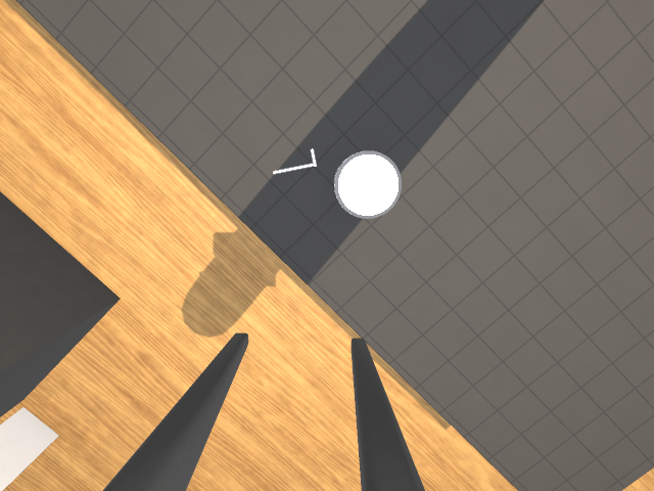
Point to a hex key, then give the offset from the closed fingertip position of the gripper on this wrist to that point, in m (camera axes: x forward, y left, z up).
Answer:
[298,167], offset (0.381, 0.028, 0.140)

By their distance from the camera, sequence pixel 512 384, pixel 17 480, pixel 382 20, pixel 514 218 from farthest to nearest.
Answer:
pixel 17 480
pixel 512 384
pixel 514 218
pixel 382 20

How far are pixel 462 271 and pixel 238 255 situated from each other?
0.946 meters

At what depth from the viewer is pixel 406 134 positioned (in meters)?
0.513

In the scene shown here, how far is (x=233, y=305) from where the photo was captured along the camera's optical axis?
1386 millimetres

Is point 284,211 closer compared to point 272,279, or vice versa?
point 284,211

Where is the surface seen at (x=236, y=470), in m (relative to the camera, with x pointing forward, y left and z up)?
(1.520, 0.358, -0.888)

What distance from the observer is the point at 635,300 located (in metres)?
0.554

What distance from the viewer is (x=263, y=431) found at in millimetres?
1484

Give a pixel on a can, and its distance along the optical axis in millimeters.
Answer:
(367, 184), 418 millimeters

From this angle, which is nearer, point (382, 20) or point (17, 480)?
point (382, 20)

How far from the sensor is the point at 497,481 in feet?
4.972

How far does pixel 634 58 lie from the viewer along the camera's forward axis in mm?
492

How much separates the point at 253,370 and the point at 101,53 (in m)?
1.180

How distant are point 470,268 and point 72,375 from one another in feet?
5.065

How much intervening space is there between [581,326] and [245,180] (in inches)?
20.86

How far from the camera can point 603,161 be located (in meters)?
0.517

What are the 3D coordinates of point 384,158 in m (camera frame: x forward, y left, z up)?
(0.413, -0.062, 0.094)

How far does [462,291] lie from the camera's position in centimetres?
55.5
